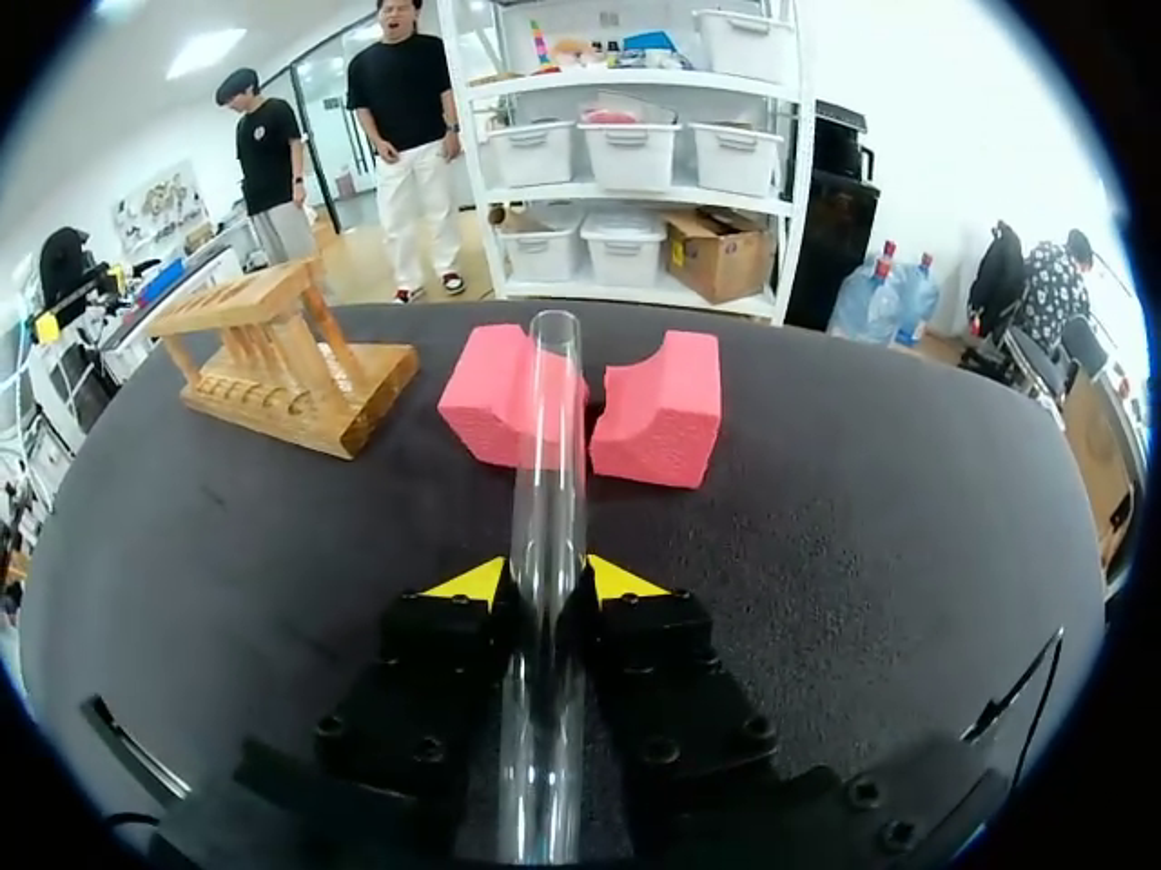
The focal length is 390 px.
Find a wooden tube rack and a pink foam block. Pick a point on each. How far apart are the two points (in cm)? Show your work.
Wooden tube rack: pixel (276, 381), depth ~ 18.5 cm
Pink foam block: pixel (655, 435), depth ~ 11.9 cm
Difference in the image plane ~ 20.3 cm
Depth difference = 18.5 - 11.9 = 6.6 cm
Straight-line distance = sqrt(difference in the image plane**2 + depth difference**2) = sqrt(20.3**2 + 6.6**2) = 21.3 cm
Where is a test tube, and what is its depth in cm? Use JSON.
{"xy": [541, 729], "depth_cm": 8.2}
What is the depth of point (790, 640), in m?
0.089
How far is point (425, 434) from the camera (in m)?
0.165
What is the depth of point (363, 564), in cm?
12.3
